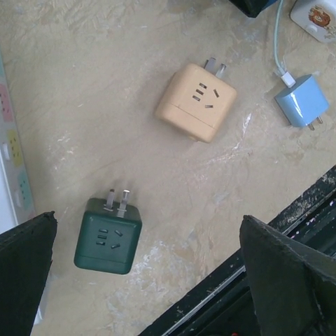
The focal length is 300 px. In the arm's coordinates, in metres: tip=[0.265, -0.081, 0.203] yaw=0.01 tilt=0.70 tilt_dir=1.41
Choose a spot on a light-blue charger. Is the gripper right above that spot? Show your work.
Light-blue charger: at (302, 101)
Where the gripper would land: (132, 166)
Gap right in the picture ~ 0.183 m
Gap up in the picture ~ 0.071 m
Picture right, in the arm's axes = (cos(yaw), sin(yaw)) = (cos(0.01), sin(0.01)) = (1.000, 0.010)
Picture up, in the arm's axes = (-sin(yaw), cos(yaw)) = (-0.010, 1.000)
Move = gap right * picture right + gap up * picture up = 0.183 * (1.000, 0.010) + 0.071 * (-0.010, 1.000) = (0.182, 0.073) m
Goal = tip + move = (0.265, -0.081) + (0.182, 0.073) = (0.447, -0.008) m
Length of the move = sqrt(0.182**2 + 0.073**2) = 0.196 m
Lined up (within 0.02 m)? 0.196 >= 0.02, so no
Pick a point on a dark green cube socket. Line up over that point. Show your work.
Dark green cube socket: at (108, 236)
Where the gripper would land: (132, 166)
Gap right in the picture ~ -0.026 m
Gap up in the picture ~ -0.059 m
Picture right, in the arm's axes = (cos(yaw), sin(yaw)) = (cos(0.01), sin(0.01)) = (1.000, 0.010)
Picture up, in the arm's axes = (-sin(yaw), cos(yaw)) = (-0.010, 1.000)
Move = gap right * picture right + gap up * picture up = -0.026 * (1.000, 0.010) + (-0.059) * (-0.010, 1.000) = (-0.025, -0.059) m
Goal = tip + move = (0.265, -0.081) + (-0.025, -0.059) = (0.240, -0.140) m
Length of the move = sqrt((-0.025)**2 + (-0.059)**2) = 0.064 m
Already lined up (within 0.02 m)? 0.064 >= 0.02, so no
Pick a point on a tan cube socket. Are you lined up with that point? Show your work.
Tan cube socket: at (197, 102)
Where the gripper would land: (132, 166)
Gap right in the picture ~ 0.058 m
Gap up in the picture ~ 0.065 m
Picture right, in the arm's axes = (cos(yaw), sin(yaw)) = (cos(0.01), sin(0.01)) = (1.000, 0.010)
Picture up, in the arm's axes = (-sin(yaw), cos(yaw)) = (-0.010, 1.000)
Move = gap right * picture right + gap up * picture up = 0.058 * (1.000, 0.010) + 0.065 * (-0.010, 1.000) = (0.057, 0.066) m
Goal = tip + move = (0.265, -0.081) + (0.057, 0.066) = (0.322, -0.015) m
Length of the move = sqrt(0.057**2 + 0.066**2) = 0.087 m
Lined up (within 0.02 m)? 0.087 >= 0.02, so no
